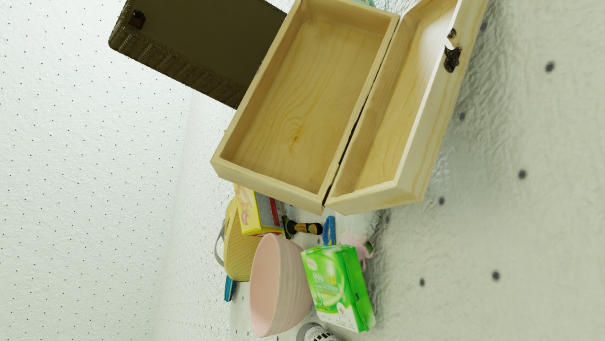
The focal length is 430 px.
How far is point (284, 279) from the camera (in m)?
0.626
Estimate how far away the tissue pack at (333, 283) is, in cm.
52.2
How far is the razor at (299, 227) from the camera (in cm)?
70.8
